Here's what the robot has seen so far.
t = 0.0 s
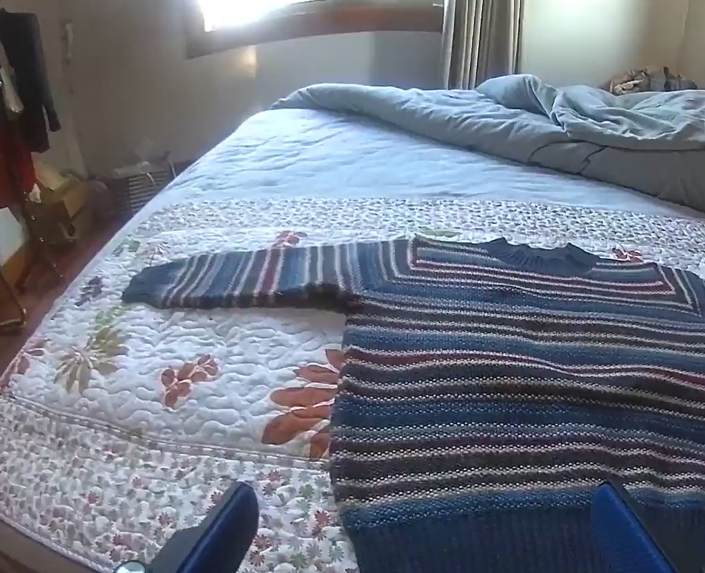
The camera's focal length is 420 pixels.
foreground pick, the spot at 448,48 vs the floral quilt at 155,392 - the floral quilt at 155,392
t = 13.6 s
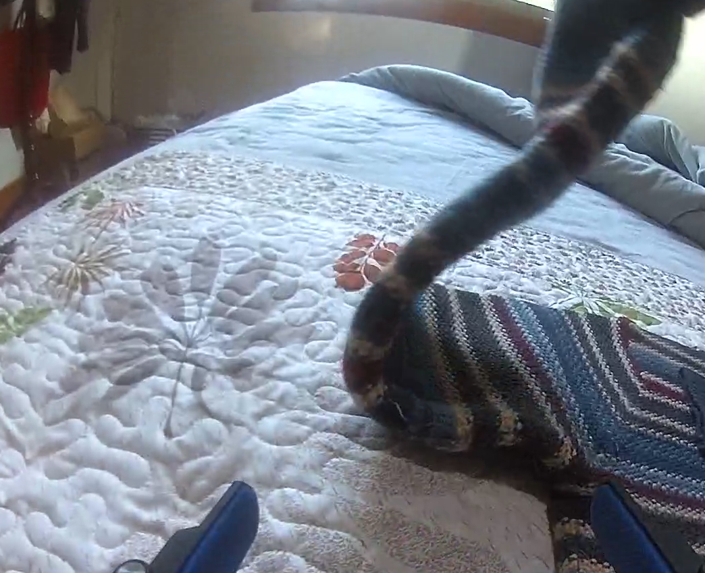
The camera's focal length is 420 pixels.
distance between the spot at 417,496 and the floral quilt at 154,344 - 17.2 centimeters
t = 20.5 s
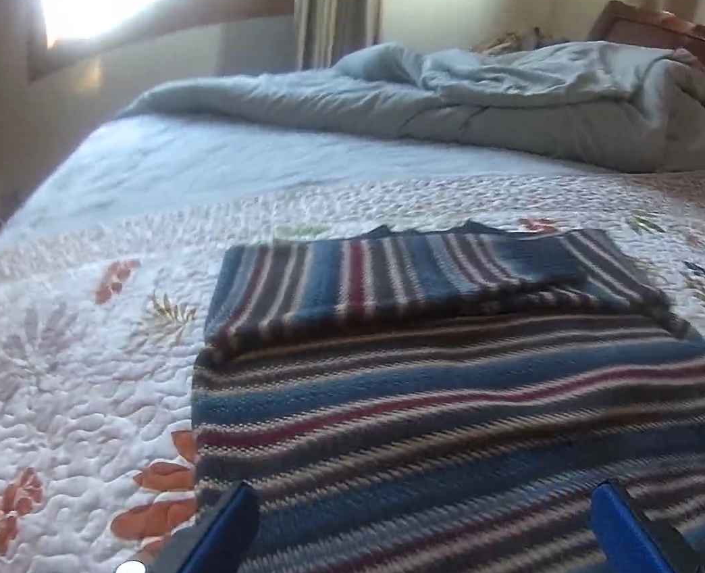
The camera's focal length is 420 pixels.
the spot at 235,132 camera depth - 106.0 centimeters
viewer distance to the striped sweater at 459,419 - 27.5 centimeters
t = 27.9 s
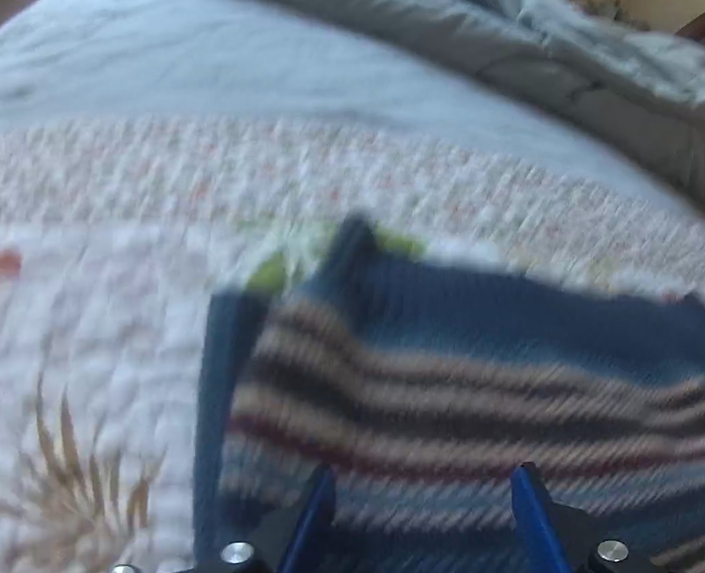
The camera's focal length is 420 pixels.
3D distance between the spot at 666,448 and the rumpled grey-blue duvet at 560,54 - 65.7 centimeters
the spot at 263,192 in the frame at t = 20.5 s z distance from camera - 71.8 centimeters
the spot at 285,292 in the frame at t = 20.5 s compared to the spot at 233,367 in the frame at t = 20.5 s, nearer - the spot at 233,367 in the frame at t = 20.5 s
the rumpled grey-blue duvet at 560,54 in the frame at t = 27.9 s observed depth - 56.2 centimeters
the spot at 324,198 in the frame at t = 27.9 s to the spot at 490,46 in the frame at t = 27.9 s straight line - 51.2 centimeters
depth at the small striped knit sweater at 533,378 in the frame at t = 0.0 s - 38.8 centimeters
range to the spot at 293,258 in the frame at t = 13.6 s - 33.1 centimeters
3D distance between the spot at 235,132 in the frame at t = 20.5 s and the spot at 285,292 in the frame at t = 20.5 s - 83.1 centimeters
